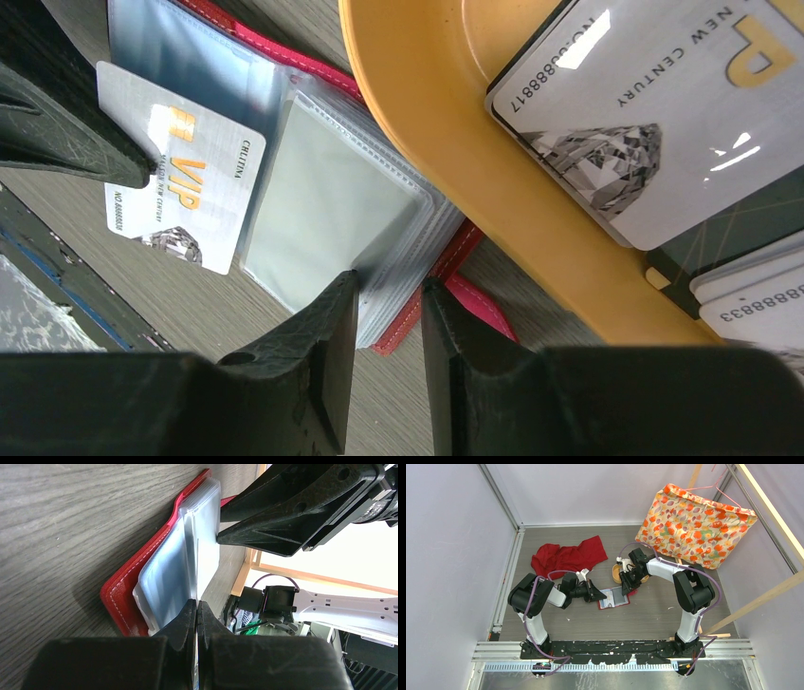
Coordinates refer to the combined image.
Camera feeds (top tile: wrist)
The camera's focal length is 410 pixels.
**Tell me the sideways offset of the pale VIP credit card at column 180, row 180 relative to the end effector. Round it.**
8 cm to the left

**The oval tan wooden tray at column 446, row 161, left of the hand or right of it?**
right

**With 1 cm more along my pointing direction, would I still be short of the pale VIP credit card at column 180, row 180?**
yes

